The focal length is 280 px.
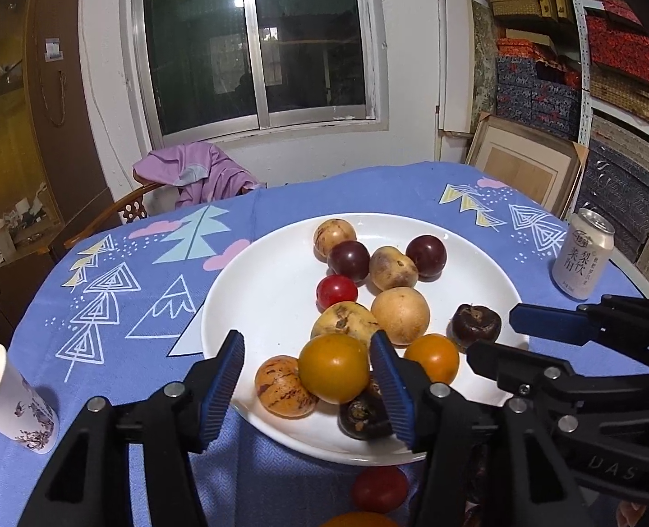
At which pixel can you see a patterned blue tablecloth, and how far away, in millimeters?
(98, 295), 260 millimeters

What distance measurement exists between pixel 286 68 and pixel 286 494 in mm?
1415

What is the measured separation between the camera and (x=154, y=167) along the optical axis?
814mm

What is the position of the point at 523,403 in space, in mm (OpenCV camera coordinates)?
(62, 42, 61)

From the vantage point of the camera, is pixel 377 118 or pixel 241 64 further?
pixel 377 118

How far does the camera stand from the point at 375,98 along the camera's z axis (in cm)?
119.8

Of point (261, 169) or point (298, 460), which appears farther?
point (261, 169)

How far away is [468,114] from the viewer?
1.196 m

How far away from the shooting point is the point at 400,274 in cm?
22.0

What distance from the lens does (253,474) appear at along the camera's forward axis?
0.419ft

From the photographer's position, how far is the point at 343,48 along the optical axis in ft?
3.445

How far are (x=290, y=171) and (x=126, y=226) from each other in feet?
3.083

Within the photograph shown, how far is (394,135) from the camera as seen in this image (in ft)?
4.095

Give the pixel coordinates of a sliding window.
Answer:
(252, 47)

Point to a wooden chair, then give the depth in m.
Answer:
(130,200), 0.811 m

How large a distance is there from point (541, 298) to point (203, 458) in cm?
33.8

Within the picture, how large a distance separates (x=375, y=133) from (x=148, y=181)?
1.026 metres

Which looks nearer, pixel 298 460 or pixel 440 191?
pixel 298 460

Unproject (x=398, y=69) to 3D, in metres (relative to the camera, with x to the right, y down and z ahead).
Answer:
(0.363, -0.917, 1.045)

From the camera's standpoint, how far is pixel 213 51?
93.0 cm
